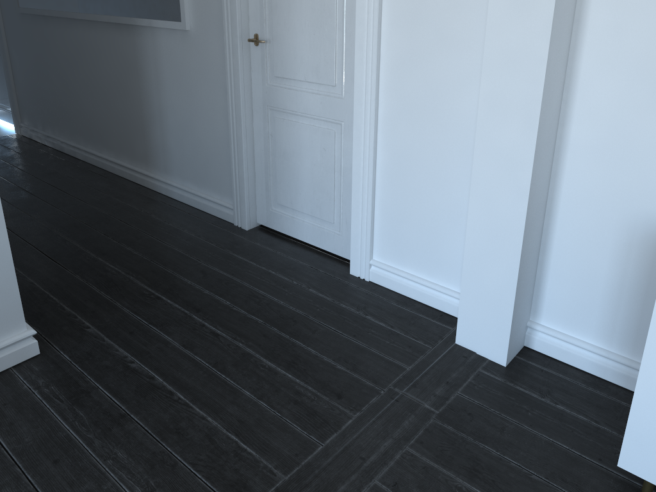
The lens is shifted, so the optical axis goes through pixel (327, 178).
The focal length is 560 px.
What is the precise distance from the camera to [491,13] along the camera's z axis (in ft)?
6.27

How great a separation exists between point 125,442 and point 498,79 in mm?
1749

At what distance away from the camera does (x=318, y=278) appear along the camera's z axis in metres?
2.88

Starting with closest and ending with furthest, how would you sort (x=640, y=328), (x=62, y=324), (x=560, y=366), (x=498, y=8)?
(x=498, y=8), (x=640, y=328), (x=560, y=366), (x=62, y=324)

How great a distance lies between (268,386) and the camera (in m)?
2.12

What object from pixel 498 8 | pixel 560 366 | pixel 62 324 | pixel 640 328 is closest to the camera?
pixel 498 8

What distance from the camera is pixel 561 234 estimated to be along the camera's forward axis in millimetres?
2153

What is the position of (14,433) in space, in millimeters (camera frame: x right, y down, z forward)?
(-1051, 854, 1891)

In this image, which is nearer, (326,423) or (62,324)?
(326,423)

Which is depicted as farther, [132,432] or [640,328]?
[640,328]

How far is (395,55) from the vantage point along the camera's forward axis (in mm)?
2439

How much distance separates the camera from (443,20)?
2.25 metres

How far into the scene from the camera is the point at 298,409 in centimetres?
200

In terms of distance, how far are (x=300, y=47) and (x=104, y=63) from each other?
1932mm

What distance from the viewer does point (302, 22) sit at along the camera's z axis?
281 centimetres

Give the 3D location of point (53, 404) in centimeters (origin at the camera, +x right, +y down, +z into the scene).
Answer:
(-98, 81, 202)

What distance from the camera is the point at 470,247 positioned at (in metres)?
2.20

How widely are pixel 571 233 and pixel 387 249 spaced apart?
0.89 meters

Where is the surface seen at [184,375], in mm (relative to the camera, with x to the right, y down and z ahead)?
(-552, 757, 2174)

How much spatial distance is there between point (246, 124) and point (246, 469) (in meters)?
1.91

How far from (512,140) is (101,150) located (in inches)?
137

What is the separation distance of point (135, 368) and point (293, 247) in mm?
1196

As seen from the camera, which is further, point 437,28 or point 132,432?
point 437,28
